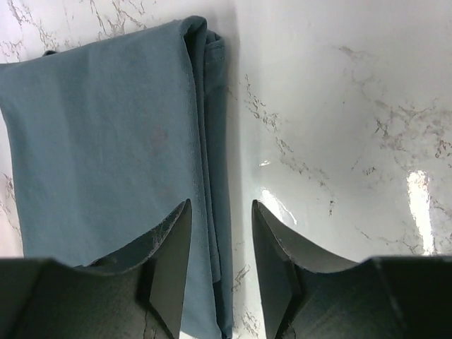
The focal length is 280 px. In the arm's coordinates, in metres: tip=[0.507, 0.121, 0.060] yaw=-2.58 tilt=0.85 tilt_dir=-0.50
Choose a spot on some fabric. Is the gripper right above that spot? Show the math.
Fabric: at (115, 120)
Going straight down, the gripper lands at: (253, 192)
Error right in the picture: about -0.093 m
Error up in the picture: about 0.049 m
Picture right, in the arm's axes = (cos(yaw), sin(yaw)) = (cos(-2.58), sin(-2.58)) = (-0.846, -0.533)
Picture up, in the arm's axes = (-sin(yaw), cos(yaw)) = (0.533, -0.846)
Move = error right * picture right + error up * picture up = -0.093 * (-0.846, -0.533) + 0.049 * (0.533, -0.846) = (0.105, 0.008) m
Target = tip + move = (0.507, 0.121) + (0.105, 0.008) = (0.612, 0.129) m
Length of the move = sqrt(0.105^2 + 0.008^2) = 0.105 m
Lined up (within 0.02 m)? 0.105 >= 0.02, so no
